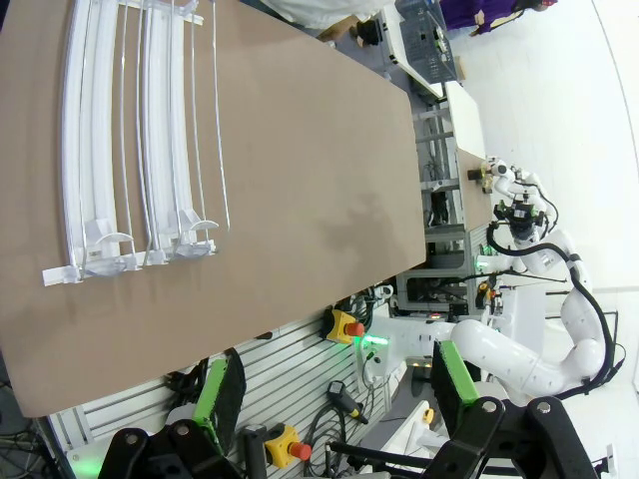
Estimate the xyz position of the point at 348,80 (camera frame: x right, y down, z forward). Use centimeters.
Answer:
(5.6, -44.6, 83.0)

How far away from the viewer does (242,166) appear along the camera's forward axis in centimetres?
55.1

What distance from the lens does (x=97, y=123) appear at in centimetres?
34.8

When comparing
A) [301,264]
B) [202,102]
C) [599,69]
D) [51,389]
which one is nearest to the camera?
[51,389]

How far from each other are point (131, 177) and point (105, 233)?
80 mm

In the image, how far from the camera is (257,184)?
0.579 meters

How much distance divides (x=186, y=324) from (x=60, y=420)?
266mm

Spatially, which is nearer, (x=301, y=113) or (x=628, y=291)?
(x=301, y=113)

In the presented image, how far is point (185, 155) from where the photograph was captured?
458mm

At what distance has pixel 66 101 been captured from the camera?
12.16 inches

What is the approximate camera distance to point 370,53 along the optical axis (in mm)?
2953

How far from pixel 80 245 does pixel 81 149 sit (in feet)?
0.365

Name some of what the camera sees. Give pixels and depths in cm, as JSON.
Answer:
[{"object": "dispenser", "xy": [103, 130], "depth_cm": 35.4}]

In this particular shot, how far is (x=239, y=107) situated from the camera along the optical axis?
0.544 metres

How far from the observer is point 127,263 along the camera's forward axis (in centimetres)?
38.8

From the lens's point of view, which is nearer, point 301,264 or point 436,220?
point 301,264

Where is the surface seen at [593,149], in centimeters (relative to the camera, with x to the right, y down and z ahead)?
(310.2, -126.8, 325.4)

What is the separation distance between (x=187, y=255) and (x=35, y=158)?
23.1cm
